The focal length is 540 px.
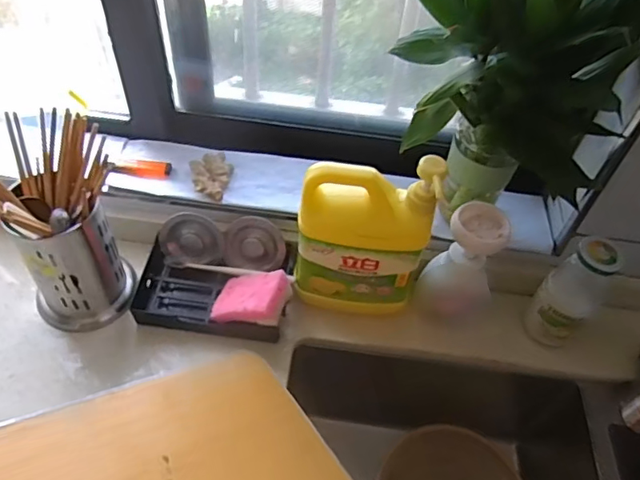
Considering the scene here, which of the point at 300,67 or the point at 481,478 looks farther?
the point at 300,67

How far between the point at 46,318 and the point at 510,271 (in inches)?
23.66

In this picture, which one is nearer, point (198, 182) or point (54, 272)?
point (54, 272)

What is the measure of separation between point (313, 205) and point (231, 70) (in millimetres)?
385

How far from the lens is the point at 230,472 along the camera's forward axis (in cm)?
46.3

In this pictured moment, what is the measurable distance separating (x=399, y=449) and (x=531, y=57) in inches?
21.98

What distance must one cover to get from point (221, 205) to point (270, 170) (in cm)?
9.0

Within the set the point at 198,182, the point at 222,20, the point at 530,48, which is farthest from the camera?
the point at 222,20

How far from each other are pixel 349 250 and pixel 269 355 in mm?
179

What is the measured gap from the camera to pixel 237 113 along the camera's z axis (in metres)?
0.799

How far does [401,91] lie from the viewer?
84.2cm

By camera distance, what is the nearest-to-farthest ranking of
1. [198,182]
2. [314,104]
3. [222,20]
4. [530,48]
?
[530,48] < [198,182] < [222,20] < [314,104]

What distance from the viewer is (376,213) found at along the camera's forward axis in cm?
57.2

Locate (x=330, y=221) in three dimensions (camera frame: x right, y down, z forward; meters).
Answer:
(0.012, -0.020, 0.583)

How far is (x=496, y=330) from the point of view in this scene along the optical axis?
0.686 m

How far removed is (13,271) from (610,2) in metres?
0.732

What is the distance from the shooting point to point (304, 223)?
59.1cm

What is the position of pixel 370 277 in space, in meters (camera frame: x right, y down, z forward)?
(0.059, 0.044, 0.630)

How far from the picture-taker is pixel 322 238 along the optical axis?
1.949ft

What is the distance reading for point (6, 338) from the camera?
0.656 metres

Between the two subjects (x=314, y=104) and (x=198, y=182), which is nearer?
(x=198, y=182)

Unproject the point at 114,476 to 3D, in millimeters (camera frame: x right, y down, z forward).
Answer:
(-156, 179, 409)

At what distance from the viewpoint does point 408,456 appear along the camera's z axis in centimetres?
77.9
